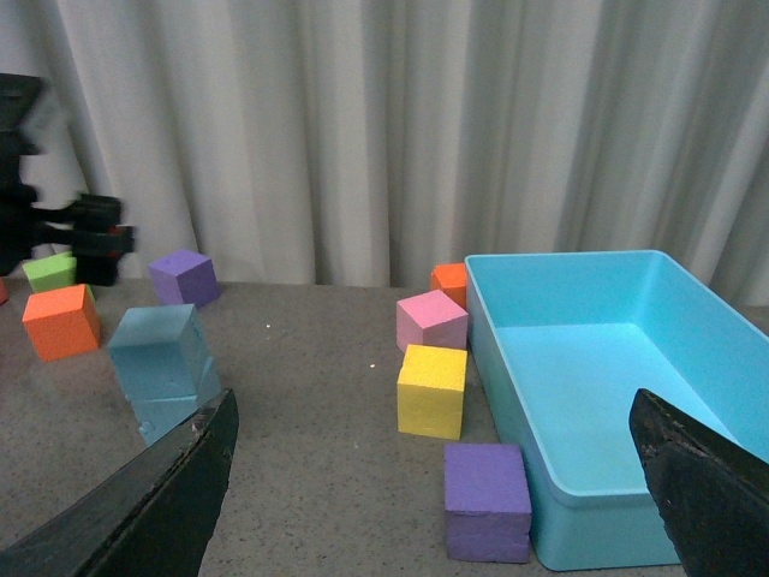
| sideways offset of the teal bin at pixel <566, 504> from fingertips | 10.4 cm to the right |
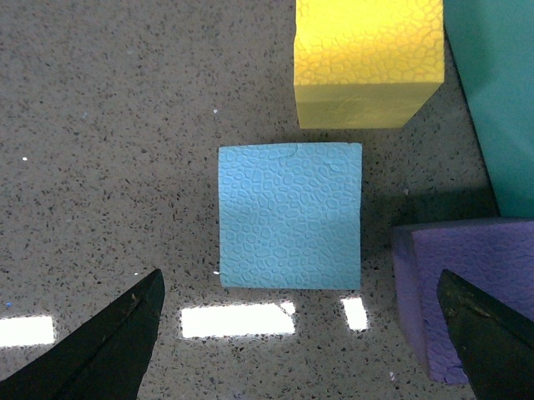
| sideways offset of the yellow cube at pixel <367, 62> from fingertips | 3.2 cm to the right |
